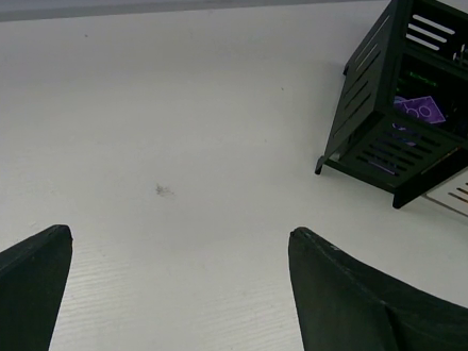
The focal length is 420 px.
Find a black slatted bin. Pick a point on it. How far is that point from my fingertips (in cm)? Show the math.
Where the fingertips would meet: pixel (177, 235), depth ≈ 14.9 cm
Black slatted bin: pixel (407, 119), depth ≈ 37.2 cm
Ahead = object depth - fingertip depth = 37.2 - 14.9 = 22.3 cm
Right of the fingertips ≈ 19.9 cm
Down from the fingertips ≈ -7.8 cm
Total distance = √(ahead² + right² + down²) = √(22.3² + 19.9² + (-7.8)²) = 30.9 cm
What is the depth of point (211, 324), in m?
0.392
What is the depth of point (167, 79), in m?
0.507
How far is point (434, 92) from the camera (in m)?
0.429
